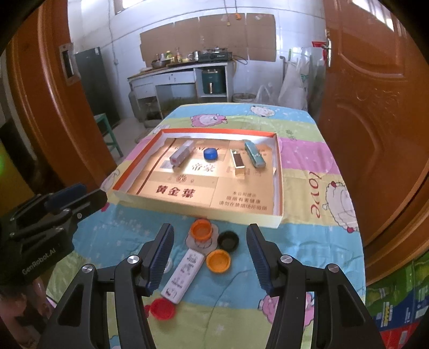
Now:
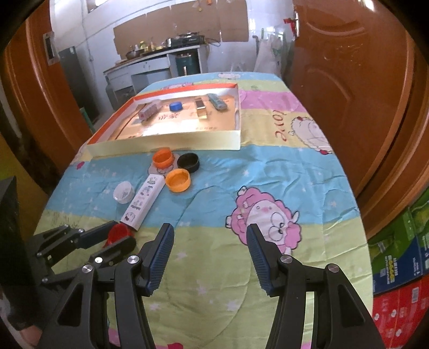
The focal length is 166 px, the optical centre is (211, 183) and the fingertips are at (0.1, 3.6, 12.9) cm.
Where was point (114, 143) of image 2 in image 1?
[146, 199]
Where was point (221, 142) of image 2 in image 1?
[261, 222]
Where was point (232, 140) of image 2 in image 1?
[273, 222]
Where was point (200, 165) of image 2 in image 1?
[239, 244]
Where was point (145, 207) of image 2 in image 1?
[186, 285]
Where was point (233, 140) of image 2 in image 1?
[274, 222]
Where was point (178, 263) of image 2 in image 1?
[217, 334]
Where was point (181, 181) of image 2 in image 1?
[221, 261]
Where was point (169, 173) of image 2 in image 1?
[209, 251]
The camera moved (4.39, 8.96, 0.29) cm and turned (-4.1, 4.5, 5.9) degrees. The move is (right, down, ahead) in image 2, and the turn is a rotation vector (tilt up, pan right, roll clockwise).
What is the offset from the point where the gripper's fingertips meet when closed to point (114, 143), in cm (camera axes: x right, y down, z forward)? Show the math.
Same point in image 1: (146, 199)
Lens distortion: too large to triangulate
Estimated depth ≈ 24.7 cm
Right of the camera ≈ -17.0 cm
Down from the camera ≈ -7.0 cm
From the fingertips = (right, down, depth) − fingertips = (-17.0, -7.0, 24.7) − (0.1, 3.6, 12.9) = (-17.1, -10.6, 11.8) cm
Would closing now pinch that exact spot? no
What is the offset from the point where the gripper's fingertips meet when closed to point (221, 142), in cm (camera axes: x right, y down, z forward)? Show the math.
Same point in image 1: (261, 222)
Lens distortion: small
With the camera's turn undone = (261, 222) rotated by (4.1, -4.5, -5.9) degrees = (250, 205)
Parallax in y = 205 − 142 = 63 px
Pixels from centre = 205 − 183 = 22 px
Depth = (focal length × move down − pixels from centre × move ahead) / parallax = (166 × 8.96 − 22 × 0.29) / 63 = (1487.36 − 6.38) / 63 = 1480.98 / 63 = 23.5 cm
Right of the camera ≈ 1.4 cm
Down from the camera ≈ -6.0 cm
From the fingertips = (right, down, depth) − fingertips = (1.4, -6.0, 23.5) − (0.1, 3.6, 12.9) = (1.3, -9.6, 10.6) cm
Would closing now pinch that exact spot? no
